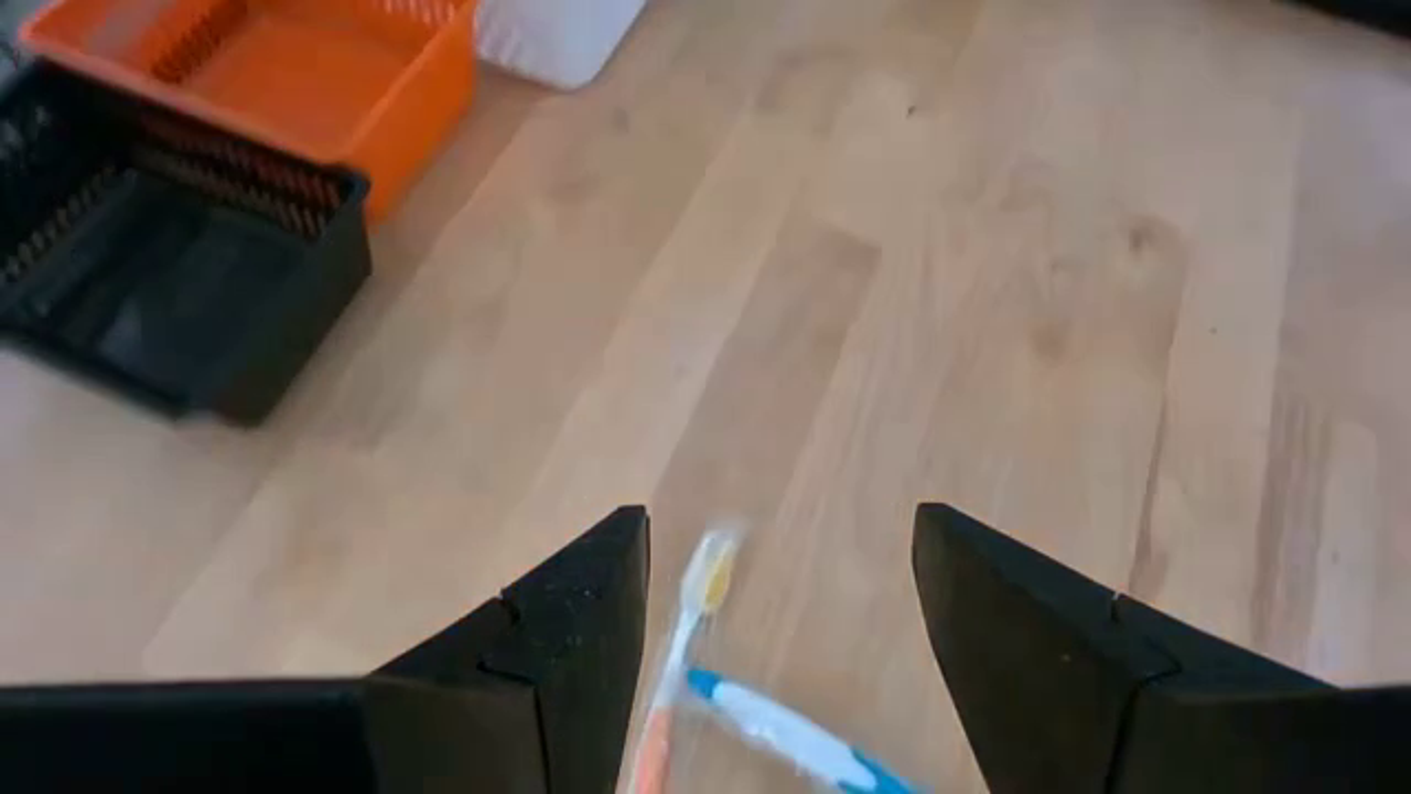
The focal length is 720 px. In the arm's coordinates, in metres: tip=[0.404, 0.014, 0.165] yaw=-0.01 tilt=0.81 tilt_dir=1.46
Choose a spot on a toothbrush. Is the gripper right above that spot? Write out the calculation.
Toothbrush: pixel (772, 726)
Spot straight below the gripper: (693, 659)
Gap right in the picture ≈ 0.025 m
Gap up in the picture ≈ -0.023 m
Picture right, in the arm's axes = (cos(yaw), sin(yaw)) = (cos(-0.01), sin(-0.01)) = (1.000, -0.010)
Picture up, in the arm's axes = (-sin(yaw), cos(yaw)) = (0.010, 1.000)
Move = gap right × picture right + gap up × picture up = 0.025 × (1.000, -0.010) + (-0.023) × (0.010, 1.000) = (0.025, -0.023) m
Target = tip + move = (0.404, 0.014) + (0.025, -0.023) = (0.429, -0.009) m
Length of the move = √(0.025² + (-0.023)²) = 0.034 m
Lined up (within 0.02 m)? 0.034 ≥ 0.02, so no
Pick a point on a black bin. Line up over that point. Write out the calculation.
Black bin: pixel (184, 239)
Spot straight below the gripper: (693, 659)
Gap right in the picture ≈ -0.231 m
Gap up in the picture ≈ 0.176 m
Picture right, in the arm's axes = (cos(yaw), sin(yaw)) = (cos(-0.01), sin(-0.01)) = (1.000, -0.010)
Picture up, in the arm's axes = (-sin(yaw), cos(yaw)) = (0.010, 1.000)
Move = gap right × picture right + gap up × picture up = -0.231 × (1.000, -0.010) + 0.176 × (0.010, 1.000) = (-0.229, 0.178) m
Target = tip + move = (0.404, 0.014) + (-0.229, 0.178) = (0.175, 0.192) m
Length of the move = √((-0.229)² + 0.178²) = 0.290 m
Lined up to begin with (within 0.02 m)? 0.290 ≥ 0.02, so no
